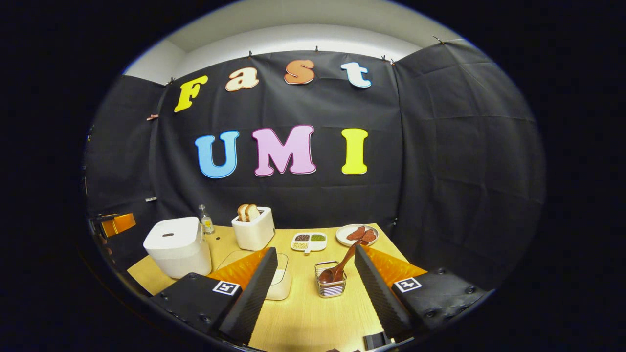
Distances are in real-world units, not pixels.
the spot at pixel (344,152) → the spot at pixel (264,188) length	50.9 centimetres
the spot at pixel (351,155) z-depth	86.7 centimetres
the spot at pixel (344,152) z distance from camera	86.1 centimetres
line length the spot at pixel (409,163) to the spot at pixel (351,155)	40.5 centimetres
